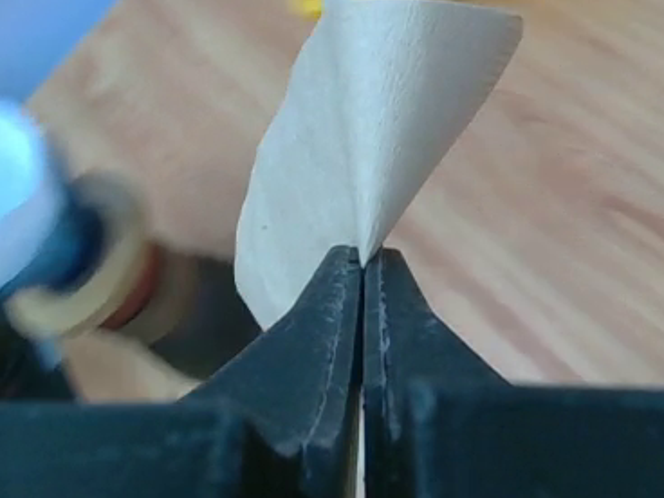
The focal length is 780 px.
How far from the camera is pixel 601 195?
18.07 inches

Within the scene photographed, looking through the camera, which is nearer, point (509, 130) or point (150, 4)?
point (509, 130)

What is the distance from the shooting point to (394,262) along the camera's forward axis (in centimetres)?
13.6

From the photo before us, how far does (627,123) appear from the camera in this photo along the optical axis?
466 millimetres

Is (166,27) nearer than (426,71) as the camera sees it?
No

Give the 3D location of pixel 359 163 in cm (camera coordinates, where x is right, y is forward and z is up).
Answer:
(0.5, 13.0, 1.5)

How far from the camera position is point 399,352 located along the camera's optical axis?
94mm

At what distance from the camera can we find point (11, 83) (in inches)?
33.27

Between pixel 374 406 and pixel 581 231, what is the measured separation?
40.5 centimetres

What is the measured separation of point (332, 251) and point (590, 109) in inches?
15.29

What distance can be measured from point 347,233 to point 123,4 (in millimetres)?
723

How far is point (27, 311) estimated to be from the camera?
1.479 ft

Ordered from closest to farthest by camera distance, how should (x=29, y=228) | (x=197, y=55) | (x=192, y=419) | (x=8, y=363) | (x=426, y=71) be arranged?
(x=192, y=419) < (x=426, y=71) < (x=29, y=228) < (x=8, y=363) < (x=197, y=55)

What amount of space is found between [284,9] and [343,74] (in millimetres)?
562

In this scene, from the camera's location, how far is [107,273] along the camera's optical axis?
438mm

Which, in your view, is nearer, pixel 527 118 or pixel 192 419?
pixel 192 419

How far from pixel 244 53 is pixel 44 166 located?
324 mm

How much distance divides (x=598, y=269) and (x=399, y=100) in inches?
13.86

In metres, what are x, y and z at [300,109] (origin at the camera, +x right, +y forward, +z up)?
(-0.006, 0.158, 0.029)

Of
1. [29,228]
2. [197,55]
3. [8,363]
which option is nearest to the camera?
[29,228]

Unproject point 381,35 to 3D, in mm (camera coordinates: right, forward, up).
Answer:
(8, 125, 35)

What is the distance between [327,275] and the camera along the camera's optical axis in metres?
0.128

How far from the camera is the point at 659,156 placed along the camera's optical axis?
0.450 m
